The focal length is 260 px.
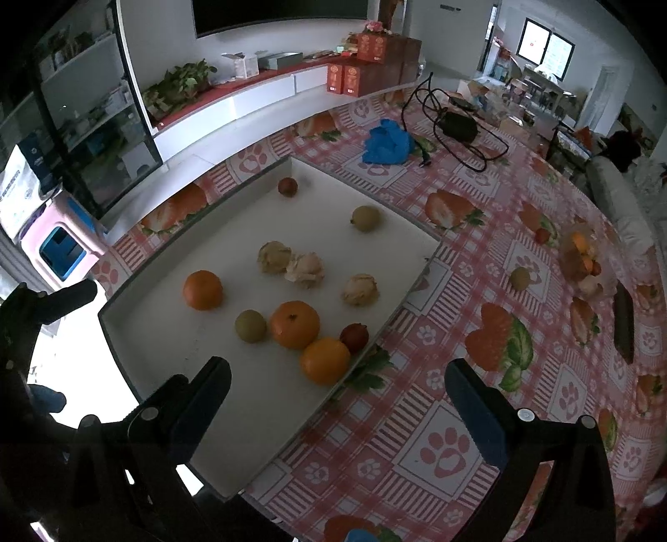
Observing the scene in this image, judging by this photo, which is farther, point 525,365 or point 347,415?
point 525,365

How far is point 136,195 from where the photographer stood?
1047 mm

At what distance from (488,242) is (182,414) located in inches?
13.15

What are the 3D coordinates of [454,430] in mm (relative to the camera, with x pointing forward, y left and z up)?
(177, -100, -123)

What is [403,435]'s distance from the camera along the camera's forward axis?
0.574ft

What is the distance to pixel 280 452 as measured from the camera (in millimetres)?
159

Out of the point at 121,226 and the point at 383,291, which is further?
the point at 121,226

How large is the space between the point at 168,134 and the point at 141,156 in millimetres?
192

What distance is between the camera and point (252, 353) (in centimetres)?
20.0

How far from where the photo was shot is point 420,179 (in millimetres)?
326

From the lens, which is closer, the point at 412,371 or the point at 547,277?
the point at 412,371

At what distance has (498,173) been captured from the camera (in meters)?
0.362

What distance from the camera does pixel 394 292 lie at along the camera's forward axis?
235 millimetres

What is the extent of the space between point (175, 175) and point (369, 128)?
48.64 inches

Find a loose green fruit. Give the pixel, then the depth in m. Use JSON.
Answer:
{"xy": [520, 277], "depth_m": 0.236}

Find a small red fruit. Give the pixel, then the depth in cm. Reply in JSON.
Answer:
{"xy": [542, 235], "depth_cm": 27.7}

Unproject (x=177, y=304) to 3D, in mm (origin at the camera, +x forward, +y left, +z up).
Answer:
(216, 154, -19)

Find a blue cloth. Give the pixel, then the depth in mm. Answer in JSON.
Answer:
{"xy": [385, 141], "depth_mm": 351}

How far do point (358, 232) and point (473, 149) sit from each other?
1.134 feet

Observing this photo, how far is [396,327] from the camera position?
0.220 m
